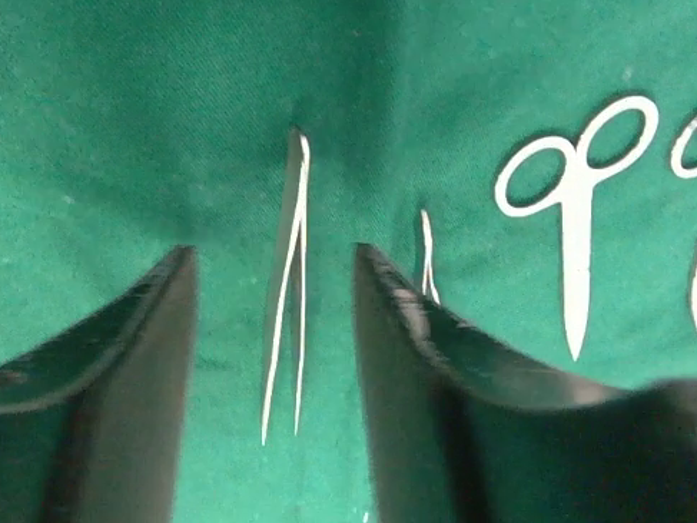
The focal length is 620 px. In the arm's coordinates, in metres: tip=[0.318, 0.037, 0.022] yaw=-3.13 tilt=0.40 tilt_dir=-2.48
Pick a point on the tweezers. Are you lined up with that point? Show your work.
Tweezers: pixel (294, 215)
Where the gripper would land: (256, 228)
Gap right in the picture: about 0.010 m
Gap up in the picture: about 0.003 m
Picture right, in the arm's axes = (cos(yaw), sin(yaw)) = (cos(-3.13), sin(-3.13)) = (-1.000, -0.012)
Picture up, in the arm's axes = (-sin(yaw), cos(yaw)) = (0.012, -1.000)
Move = gap right * picture right + gap up * picture up = 0.010 * (-1.000, -0.012) + 0.003 * (0.012, -1.000) = (-0.010, -0.003) m
New position = tip + move = (0.318, 0.037) + (-0.010, -0.003) = (0.308, 0.034) m
Length of the move = sqrt((-0.010)^2 + (-0.003)^2) = 0.010 m
Lined up (within 0.02 m)? 0.010 < 0.02, so yes
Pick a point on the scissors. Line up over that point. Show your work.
Scissors: pixel (571, 194)
Where the gripper would land: (256, 228)
Gap right in the picture: about 0.101 m
Gap up in the picture: about -0.012 m (measured in the arm's xy plane; from this camera angle, the point appears above the landing spot)
Picture right, in the arm's axes = (cos(yaw), sin(yaw)) = (cos(-3.13), sin(-3.13)) = (-1.000, -0.012)
Picture up, in the arm's axes = (-sin(yaw), cos(yaw)) = (0.012, -1.000)
Move = gap right * picture right + gap up * picture up = 0.101 * (-1.000, -0.012) + (-0.012) * (0.012, -1.000) = (-0.101, 0.011) m
New position = tip + move = (0.318, 0.037) + (-0.101, 0.011) = (0.217, 0.048) m
Length of the move = sqrt((-0.101)^2 + 0.011^2) = 0.102 m
Lined up to begin with (within 0.02 m)? 0.102 >= 0.02, so no
